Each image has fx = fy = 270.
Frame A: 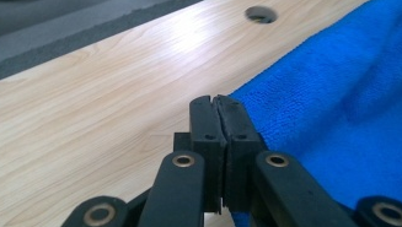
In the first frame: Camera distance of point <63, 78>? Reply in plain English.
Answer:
31.3 centimetres or so.
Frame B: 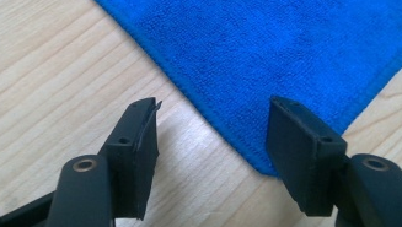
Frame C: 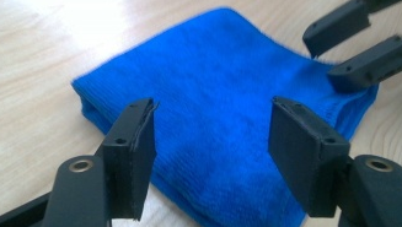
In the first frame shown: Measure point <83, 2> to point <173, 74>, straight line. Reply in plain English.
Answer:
Estimated: 143.9 centimetres.
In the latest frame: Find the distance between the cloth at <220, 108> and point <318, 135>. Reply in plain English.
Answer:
roughly 10.0 centimetres
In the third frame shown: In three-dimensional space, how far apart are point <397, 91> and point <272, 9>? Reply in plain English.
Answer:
I get 14.0 centimetres.
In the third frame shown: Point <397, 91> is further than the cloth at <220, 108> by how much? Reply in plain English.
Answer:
Depth difference is 5.6 centimetres.
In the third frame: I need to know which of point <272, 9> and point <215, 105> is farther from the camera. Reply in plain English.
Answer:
It's point <272, 9>.
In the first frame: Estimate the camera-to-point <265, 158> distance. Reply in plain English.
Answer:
That's 7.5 centimetres.
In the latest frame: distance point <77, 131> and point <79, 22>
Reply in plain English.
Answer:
Somewhere around 12.1 centimetres.
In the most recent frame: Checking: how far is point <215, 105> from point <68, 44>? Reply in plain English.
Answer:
Roughly 13.8 centimetres in a straight line.
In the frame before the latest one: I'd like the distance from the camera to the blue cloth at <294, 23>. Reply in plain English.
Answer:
It's roughly 11.7 centimetres from the lens.
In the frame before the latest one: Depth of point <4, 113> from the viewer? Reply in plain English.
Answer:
Depth: 12.0 centimetres.
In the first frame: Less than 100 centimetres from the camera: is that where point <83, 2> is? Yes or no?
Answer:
No.
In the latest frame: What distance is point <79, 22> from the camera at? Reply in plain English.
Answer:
Maybe 23.4 centimetres.
